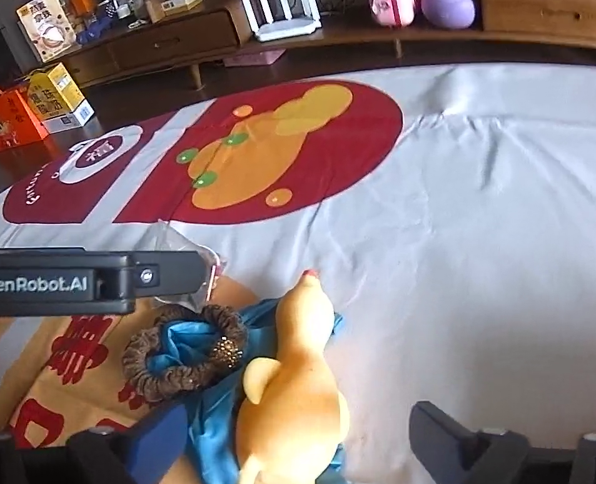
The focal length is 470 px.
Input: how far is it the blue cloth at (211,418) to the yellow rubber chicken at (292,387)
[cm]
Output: Somewhere around 3.8 cm.
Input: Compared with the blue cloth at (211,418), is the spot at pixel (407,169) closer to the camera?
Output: No.
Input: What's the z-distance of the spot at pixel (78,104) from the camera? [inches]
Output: Its depth is about 75.7 in.
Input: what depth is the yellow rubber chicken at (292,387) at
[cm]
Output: I'd estimate 17.4 cm.
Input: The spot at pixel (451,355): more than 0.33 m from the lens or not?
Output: No.
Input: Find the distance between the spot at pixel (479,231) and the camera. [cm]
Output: Its depth is about 26.0 cm.
